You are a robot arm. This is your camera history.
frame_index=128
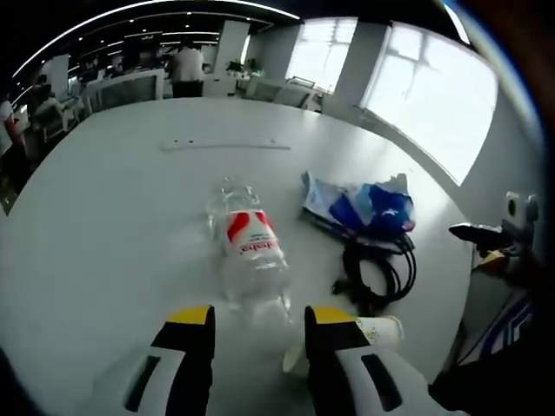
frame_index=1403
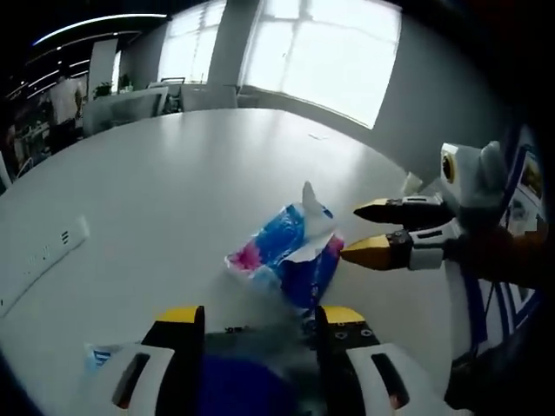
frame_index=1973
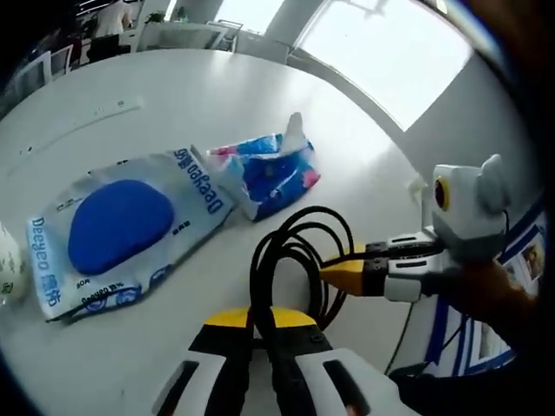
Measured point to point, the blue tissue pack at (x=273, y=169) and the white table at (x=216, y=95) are 24 centimeters apart.
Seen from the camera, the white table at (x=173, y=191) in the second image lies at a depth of 27 centimeters.
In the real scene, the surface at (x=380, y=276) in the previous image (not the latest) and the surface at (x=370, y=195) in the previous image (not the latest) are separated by 26 centimeters, point to point.
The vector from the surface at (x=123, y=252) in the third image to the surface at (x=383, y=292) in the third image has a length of 22 centimeters.
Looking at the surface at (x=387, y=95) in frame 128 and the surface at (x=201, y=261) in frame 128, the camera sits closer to the surface at (x=201, y=261) in frame 128.
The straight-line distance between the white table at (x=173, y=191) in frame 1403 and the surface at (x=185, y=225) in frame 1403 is 8 centimeters.
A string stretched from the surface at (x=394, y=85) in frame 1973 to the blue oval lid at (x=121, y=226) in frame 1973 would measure 213 centimeters.
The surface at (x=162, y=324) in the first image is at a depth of 13 centimeters.
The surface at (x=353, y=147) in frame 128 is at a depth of 56 centimeters.
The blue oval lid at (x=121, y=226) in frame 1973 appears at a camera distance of 12 centimeters.
